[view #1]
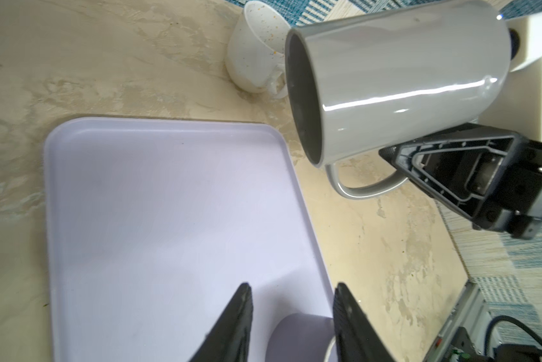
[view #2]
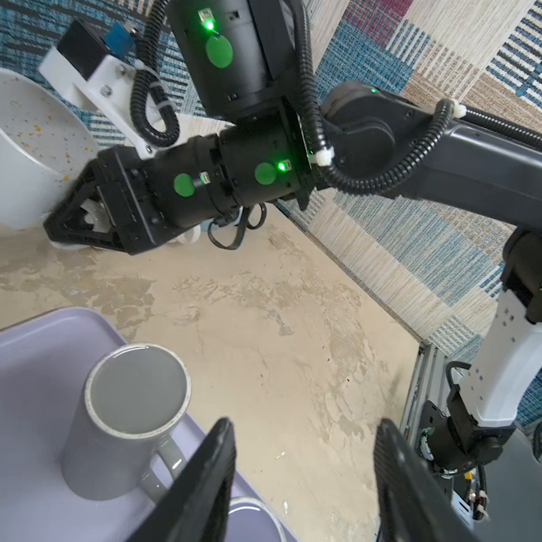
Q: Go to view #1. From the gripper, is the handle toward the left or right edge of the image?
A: right
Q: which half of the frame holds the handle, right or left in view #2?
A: left
